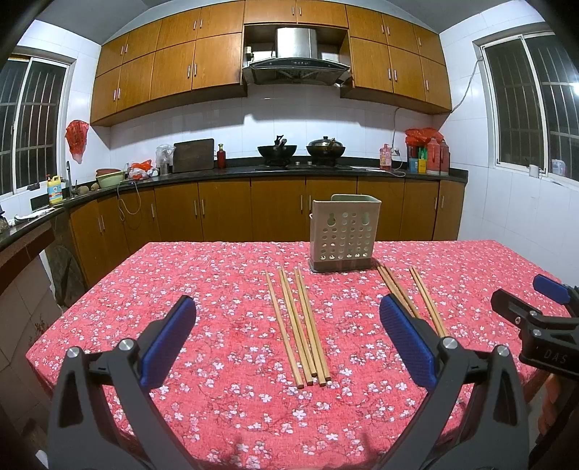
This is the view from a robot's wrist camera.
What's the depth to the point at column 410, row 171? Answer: About 170 cm from the camera.
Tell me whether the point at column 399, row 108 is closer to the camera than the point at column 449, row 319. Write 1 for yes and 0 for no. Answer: 0
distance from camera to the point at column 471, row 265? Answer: Close to 42 cm.
